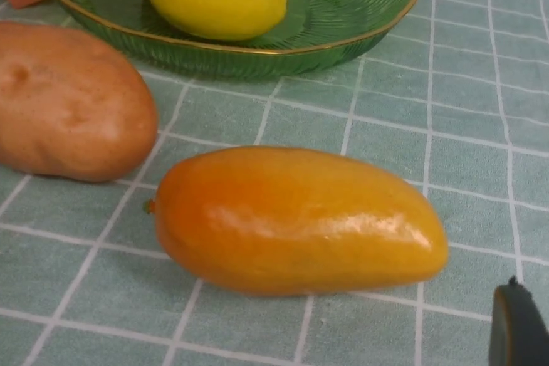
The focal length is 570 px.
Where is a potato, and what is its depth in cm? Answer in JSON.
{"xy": [49, 103], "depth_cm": 23.7}
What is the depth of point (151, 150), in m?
0.30
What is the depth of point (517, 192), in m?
0.31
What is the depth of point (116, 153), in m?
0.25
